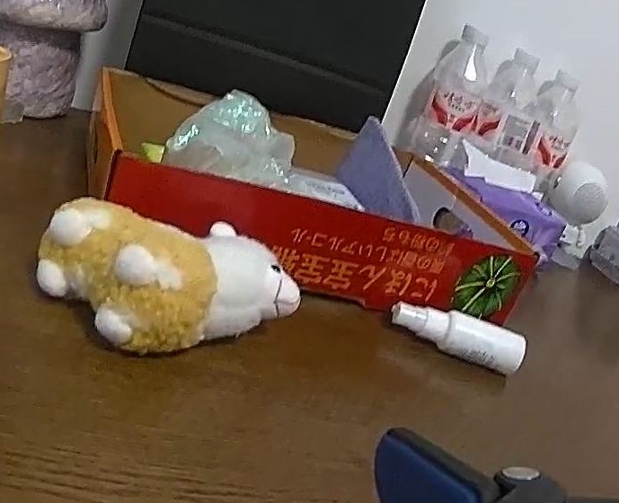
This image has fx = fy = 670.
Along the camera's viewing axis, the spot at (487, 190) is 69 cm out.
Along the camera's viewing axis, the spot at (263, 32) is 60 cm out.
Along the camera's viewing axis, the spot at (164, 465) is 26 cm out.
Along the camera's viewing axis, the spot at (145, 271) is 29 cm out.
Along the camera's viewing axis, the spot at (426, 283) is 48 cm out.
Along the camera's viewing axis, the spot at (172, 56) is 59 cm out.
